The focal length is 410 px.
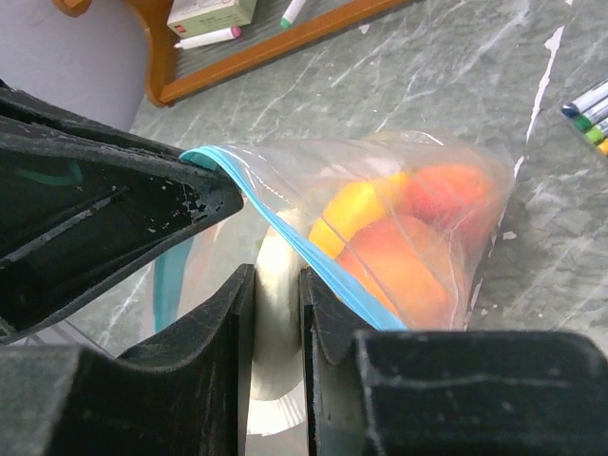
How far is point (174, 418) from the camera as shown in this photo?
0.170ft

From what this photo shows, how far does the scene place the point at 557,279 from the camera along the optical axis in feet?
0.944

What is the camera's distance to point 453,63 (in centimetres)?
36.7

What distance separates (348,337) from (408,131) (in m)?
0.315

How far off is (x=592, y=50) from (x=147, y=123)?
1.658 feet

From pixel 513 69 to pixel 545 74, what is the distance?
2.5 cm

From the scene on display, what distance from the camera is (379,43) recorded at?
0.411 m

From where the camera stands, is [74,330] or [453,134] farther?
[74,330]

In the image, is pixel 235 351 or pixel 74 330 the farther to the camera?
pixel 74 330

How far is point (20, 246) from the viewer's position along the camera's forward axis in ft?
0.386

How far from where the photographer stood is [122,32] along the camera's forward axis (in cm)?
55.9

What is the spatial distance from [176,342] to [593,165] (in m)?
0.322

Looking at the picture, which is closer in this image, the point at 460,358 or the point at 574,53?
the point at 460,358

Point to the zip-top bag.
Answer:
(455,170)

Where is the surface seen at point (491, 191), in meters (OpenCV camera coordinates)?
(0.133, -0.026, 0.294)

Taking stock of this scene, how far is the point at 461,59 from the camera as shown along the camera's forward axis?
0.365 m

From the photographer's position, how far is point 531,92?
0.328m

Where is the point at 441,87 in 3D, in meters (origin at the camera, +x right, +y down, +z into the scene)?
(0.122, -0.124, 0.366)
